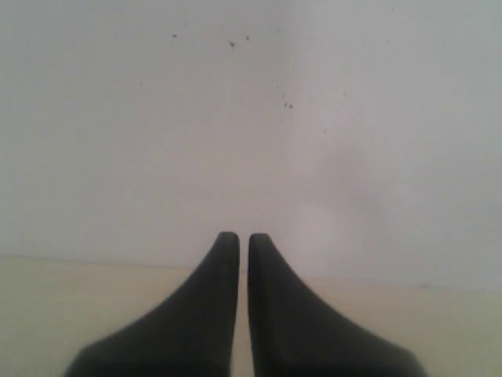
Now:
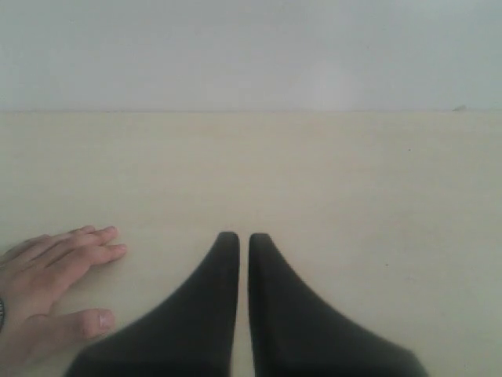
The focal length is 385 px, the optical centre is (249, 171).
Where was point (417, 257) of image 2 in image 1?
out of view
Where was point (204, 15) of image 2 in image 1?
[196, 186]
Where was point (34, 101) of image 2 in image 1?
[21, 247]
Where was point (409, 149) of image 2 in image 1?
[377, 327]
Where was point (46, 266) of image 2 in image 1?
out of view
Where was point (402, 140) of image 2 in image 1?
[371, 316]
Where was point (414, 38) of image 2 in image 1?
[377, 221]
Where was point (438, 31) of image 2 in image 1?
[397, 218]
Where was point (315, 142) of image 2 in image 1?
hidden
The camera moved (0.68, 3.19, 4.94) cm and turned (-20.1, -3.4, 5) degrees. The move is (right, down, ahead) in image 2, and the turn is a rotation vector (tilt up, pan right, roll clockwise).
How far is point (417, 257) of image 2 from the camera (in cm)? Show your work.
Match in image 1: out of view, so can't triangulate
Depth ≈ 37.3 cm
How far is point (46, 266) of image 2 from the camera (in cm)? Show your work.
Match in image 1: out of view, so can't triangulate
Depth ≈ 32.6 cm
